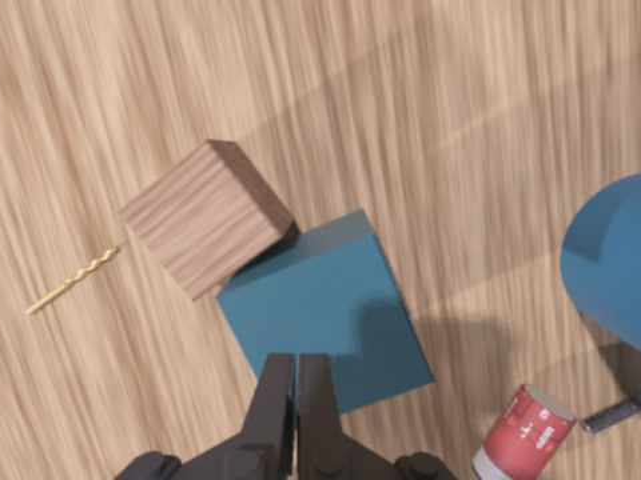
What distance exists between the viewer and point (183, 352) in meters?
0.207

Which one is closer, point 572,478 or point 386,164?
point 386,164

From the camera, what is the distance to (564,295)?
0.192 meters

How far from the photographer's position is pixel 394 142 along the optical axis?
180 mm

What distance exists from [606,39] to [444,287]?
12.6 centimetres

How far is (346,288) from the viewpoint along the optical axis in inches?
5.27

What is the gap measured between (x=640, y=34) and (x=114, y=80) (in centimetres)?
22.6

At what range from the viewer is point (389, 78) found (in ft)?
0.570

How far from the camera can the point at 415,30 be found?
16.9cm

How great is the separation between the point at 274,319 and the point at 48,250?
0.444 ft

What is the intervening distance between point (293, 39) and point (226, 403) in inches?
7.20

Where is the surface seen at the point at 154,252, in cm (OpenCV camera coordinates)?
(-6.2, 0.5, 15.0)

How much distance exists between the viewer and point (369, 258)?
0.131 meters

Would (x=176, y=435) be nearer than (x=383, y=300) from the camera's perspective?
No

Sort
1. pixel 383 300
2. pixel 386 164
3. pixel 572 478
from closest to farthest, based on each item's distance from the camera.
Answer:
1. pixel 383 300
2. pixel 386 164
3. pixel 572 478

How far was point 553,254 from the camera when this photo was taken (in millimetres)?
188

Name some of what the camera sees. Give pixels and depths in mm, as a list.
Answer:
- block [329,312]: 136 mm
- cube [207,216]: 146 mm
- battery [524,436]: 184 mm

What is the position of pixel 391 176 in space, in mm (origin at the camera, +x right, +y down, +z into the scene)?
(33, -29, 183)
